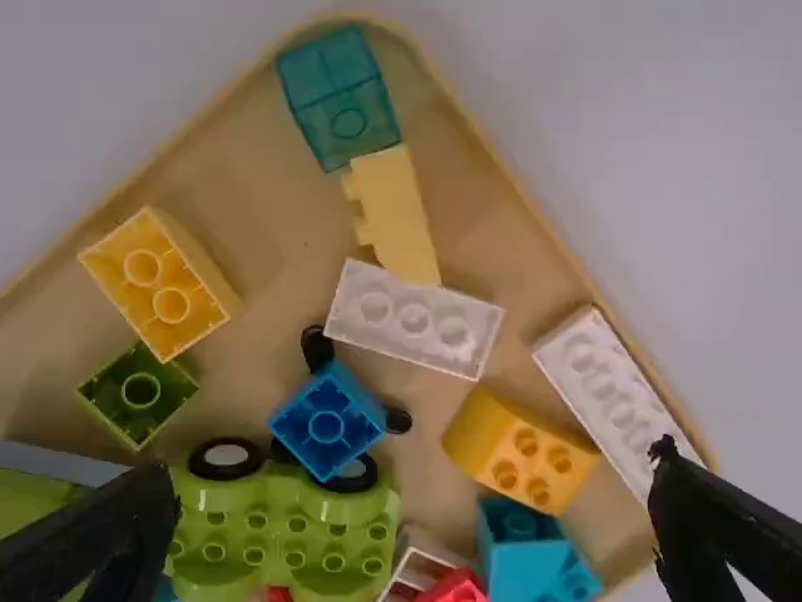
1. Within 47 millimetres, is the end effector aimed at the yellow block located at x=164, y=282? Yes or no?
no
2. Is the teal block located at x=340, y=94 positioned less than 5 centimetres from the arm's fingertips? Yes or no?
no
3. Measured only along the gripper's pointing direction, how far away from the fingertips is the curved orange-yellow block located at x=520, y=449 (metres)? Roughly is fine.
I'd say 0.08 metres.
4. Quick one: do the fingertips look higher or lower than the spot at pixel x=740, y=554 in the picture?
The fingertips are higher in the picture.
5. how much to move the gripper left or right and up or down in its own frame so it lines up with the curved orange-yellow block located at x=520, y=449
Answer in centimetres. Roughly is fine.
The gripper should go 4 centimetres right and 7 centimetres down.
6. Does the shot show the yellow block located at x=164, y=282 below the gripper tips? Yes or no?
No.
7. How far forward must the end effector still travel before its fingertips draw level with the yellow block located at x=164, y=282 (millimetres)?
93 millimetres ahead.
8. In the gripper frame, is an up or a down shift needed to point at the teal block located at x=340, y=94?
In the gripper frame, the vertical direction toward the teal block located at x=340, y=94 is up.
